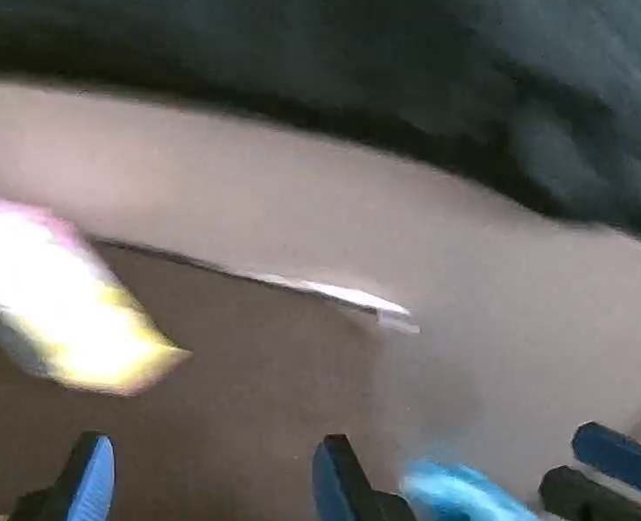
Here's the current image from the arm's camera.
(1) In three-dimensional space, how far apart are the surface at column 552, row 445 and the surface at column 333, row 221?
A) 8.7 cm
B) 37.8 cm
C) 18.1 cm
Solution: B) 37.8 cm
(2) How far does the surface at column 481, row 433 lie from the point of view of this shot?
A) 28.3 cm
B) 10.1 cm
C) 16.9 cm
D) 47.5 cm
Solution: D) 47.5 cm
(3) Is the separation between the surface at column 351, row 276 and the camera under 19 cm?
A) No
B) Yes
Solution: A) No
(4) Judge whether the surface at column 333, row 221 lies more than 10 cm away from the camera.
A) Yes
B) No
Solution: A) Yes
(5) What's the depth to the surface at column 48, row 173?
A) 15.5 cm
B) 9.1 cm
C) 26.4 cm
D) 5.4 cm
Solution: C) 26.4 cm
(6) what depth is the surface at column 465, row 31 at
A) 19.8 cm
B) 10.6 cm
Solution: A) 19.8 cm
